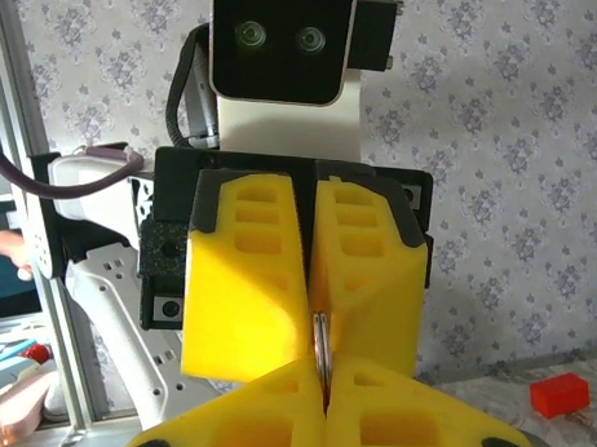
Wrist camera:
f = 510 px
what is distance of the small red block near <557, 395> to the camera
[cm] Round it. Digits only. 58
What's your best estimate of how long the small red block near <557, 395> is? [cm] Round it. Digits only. 7
